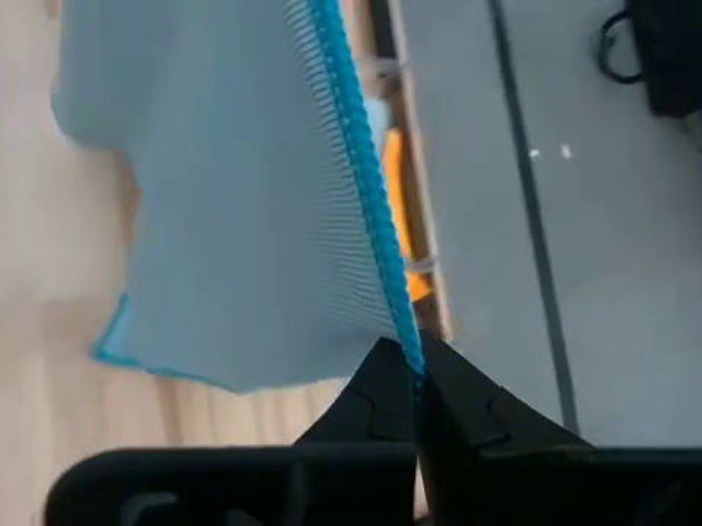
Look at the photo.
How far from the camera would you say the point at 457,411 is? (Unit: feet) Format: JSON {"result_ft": 0.2}
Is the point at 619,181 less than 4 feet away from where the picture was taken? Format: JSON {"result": false}
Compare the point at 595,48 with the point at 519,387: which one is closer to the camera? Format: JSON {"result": "point at 519,387"}
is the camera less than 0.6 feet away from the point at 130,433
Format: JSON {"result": false}
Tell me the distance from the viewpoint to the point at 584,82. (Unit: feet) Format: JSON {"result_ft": 6.4}
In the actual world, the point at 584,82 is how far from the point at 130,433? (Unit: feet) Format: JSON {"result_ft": 7.1}
